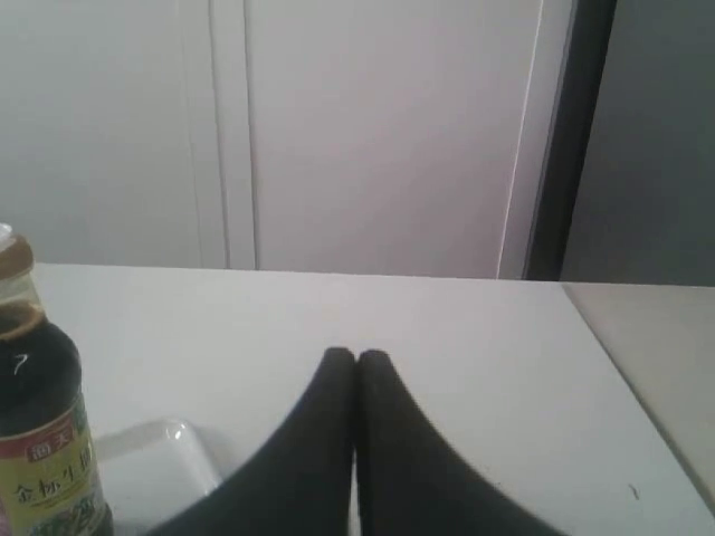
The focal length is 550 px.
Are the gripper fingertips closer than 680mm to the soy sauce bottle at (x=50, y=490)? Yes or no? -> yes
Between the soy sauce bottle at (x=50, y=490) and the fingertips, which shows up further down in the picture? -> the soy sauce bottle at (x=50, y=490)
